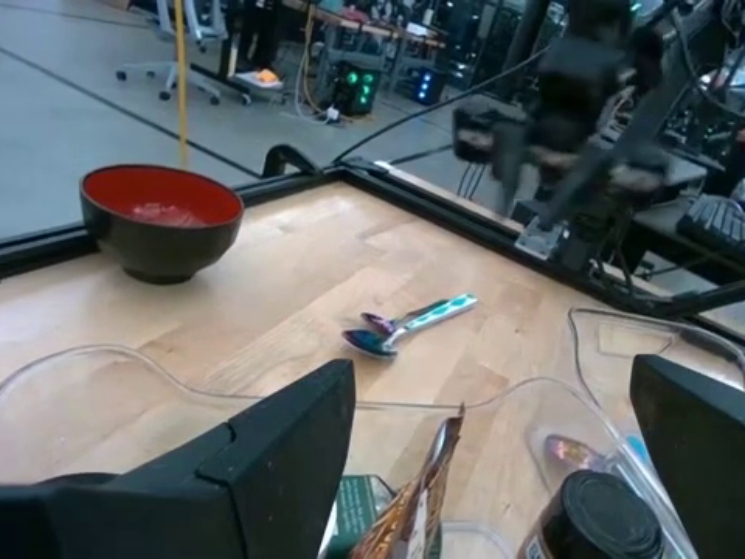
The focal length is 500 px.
Q: how far in front of the tool tip is the dark jar lid @ (602, 513), along the approach
Report lengths in inches. Answer in a sentence.
A: Along the gripper's pointing direction, the dark jar lid @ (602, 513) lies ahead of the fingertips by 2.4 in.
Q: Must the jaws be moved left so they line up with the dark jar lid @ (602, 513)?
A: Nope.
Q: In the wrist image, what vertical offset does the dark jar lid @ (602, 513) have from the end effector's pointing axis, in inches? Answer in a sentence.
A: In the end effector frame, the vertical misalignment between the approach axis and the dark jar lid @ (602, 513) is 3.9 in down.
